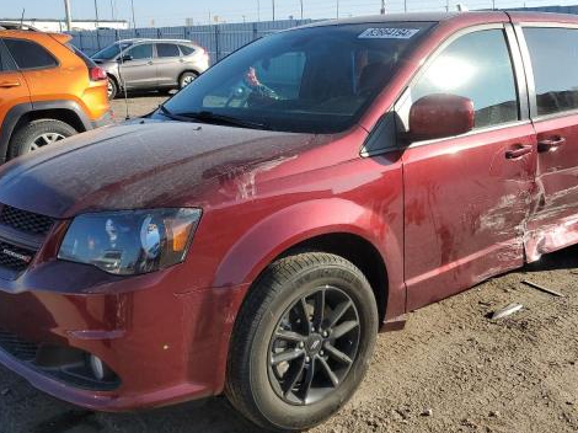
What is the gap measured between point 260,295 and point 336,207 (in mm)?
511

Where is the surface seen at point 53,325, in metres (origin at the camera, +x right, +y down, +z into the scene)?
(-0.87, 0.40, 2.46)

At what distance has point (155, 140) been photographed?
315 cm

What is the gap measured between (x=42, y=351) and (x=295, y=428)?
107 centimetres

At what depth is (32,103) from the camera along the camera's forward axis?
7024mm

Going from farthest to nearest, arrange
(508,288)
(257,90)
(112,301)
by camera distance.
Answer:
(508,288)
(257,90)
(112,301)

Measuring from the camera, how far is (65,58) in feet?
24.3

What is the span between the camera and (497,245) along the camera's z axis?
3.60m

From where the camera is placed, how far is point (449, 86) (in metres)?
3.32

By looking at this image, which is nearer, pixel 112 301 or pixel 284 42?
pixel 112 301

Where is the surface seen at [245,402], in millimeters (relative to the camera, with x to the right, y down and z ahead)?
(-172, 736, 2612)

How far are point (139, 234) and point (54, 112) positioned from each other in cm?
542

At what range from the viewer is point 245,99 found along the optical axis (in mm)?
3612

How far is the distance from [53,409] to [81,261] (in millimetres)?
986

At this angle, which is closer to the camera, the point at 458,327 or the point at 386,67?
the point at 386,67

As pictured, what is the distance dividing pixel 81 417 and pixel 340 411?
45.5 inches

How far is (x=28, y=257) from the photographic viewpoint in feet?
8.48

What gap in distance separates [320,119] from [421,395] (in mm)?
1400

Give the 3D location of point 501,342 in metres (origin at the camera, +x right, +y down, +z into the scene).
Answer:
(1.19, 0.71, 3.64)

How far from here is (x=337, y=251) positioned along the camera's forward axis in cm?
298

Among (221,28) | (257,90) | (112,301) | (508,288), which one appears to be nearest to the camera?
(112,301)

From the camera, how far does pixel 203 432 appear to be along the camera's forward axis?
9.44ft

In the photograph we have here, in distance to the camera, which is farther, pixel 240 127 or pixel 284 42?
pixel 284 42
